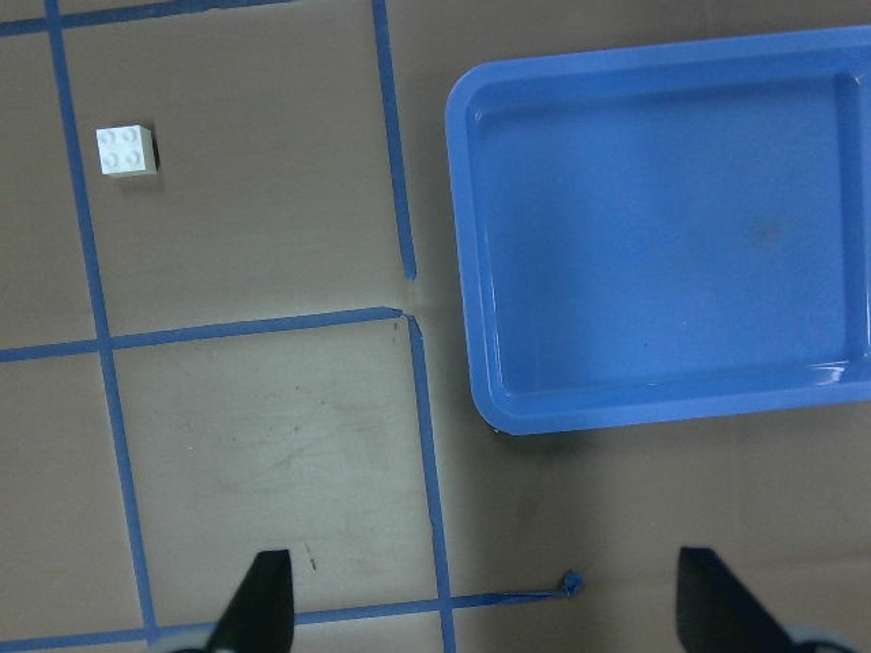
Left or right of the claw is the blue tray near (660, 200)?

Right.

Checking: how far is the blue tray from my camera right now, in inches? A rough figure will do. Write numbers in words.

Nineteen inches.

